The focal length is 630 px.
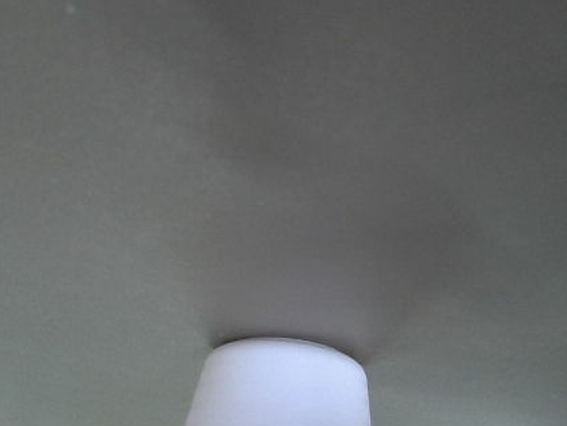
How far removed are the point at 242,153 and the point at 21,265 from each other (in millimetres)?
95

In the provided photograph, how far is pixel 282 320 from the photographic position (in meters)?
0.201

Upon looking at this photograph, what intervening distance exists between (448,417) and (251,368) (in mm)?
136

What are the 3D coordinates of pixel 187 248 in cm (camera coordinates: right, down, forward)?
(-2.3, 0.9, 15.6)

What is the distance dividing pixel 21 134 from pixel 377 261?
0.269ft

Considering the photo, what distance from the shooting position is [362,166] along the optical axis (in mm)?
114

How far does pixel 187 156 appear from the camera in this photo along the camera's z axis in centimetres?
11.9

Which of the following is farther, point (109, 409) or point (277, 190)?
point (109, 409)

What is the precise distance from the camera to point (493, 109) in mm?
96

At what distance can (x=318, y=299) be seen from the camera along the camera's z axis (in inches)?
7.05

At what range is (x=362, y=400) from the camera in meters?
0.217

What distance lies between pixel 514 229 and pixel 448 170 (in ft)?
0.089

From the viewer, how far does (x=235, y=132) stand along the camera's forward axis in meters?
0.110

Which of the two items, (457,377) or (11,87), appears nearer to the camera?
(11,87)

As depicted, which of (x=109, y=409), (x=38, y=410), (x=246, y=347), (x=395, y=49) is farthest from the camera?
(x=38, y=410)

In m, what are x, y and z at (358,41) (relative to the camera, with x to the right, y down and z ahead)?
(0.010, -0.024, 0.087)

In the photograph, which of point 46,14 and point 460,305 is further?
point 460,305

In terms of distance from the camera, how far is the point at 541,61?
0.086 meters

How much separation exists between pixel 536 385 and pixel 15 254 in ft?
0.609

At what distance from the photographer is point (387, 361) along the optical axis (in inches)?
8.98

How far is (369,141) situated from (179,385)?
0.723 ft

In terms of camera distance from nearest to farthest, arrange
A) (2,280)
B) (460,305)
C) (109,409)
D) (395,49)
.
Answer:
1. (395,49)
2. (460,305)
3. (2,280)
4. (109,409)

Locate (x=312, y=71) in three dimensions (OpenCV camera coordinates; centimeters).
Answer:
(0.4, -2.1, 9.3)
